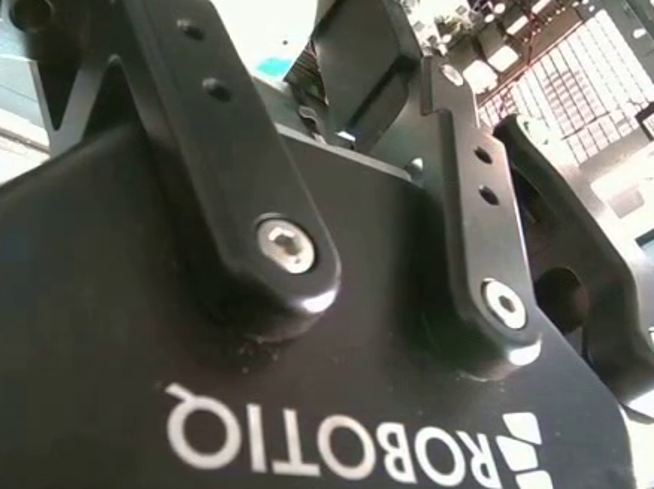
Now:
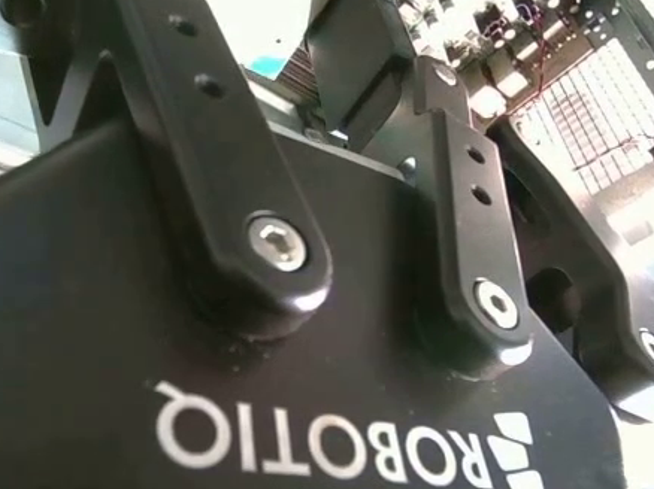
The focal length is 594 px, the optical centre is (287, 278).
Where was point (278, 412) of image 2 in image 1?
moved
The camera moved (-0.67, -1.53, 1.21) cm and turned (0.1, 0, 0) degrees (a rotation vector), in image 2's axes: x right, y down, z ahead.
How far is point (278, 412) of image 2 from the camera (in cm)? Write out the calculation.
Match in image 1: it moved, so can't triangulate
Depth ≈ 6.7 cm
